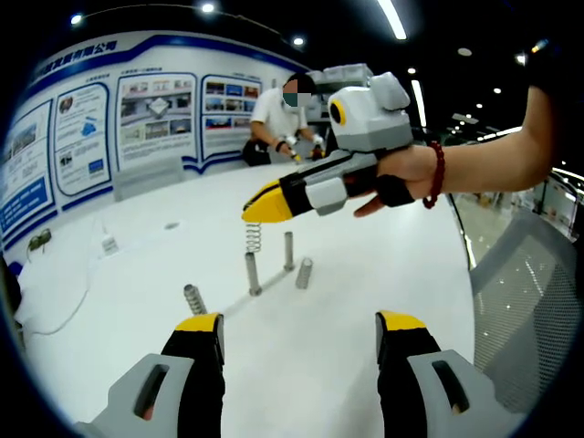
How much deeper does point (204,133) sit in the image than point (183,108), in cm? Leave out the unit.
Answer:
34
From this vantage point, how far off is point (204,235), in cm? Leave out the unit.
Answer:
37
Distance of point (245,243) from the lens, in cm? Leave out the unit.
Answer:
35
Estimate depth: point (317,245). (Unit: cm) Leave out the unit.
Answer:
34
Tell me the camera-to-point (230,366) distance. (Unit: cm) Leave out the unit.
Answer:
13
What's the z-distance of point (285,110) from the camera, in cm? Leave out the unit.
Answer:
132
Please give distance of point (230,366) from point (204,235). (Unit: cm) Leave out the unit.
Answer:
28
